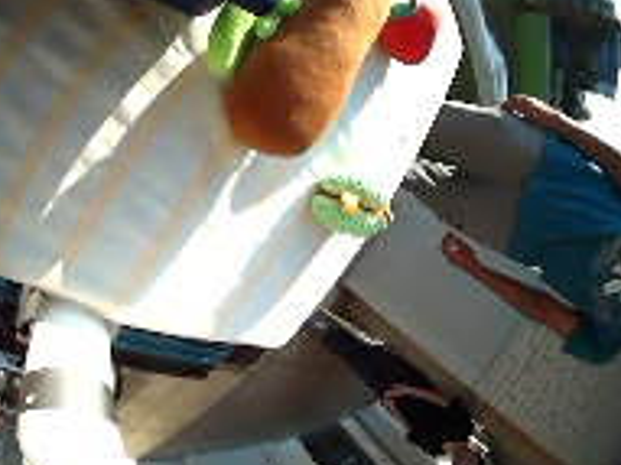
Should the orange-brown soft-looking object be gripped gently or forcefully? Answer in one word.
Gently
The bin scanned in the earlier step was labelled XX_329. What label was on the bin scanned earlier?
The bin scanned earlier was labelled XX_329.
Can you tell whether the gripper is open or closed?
No, the gripper's fingers can't be clearly made out, so I can't tell if it is open or closed.
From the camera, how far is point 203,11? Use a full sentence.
The image puts point 203,11 at a depth of 0.111 m.
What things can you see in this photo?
There is a white table with an orange-brown soft-looking object, a red round object and some green items on it, and a person in a blue shirt nearby.
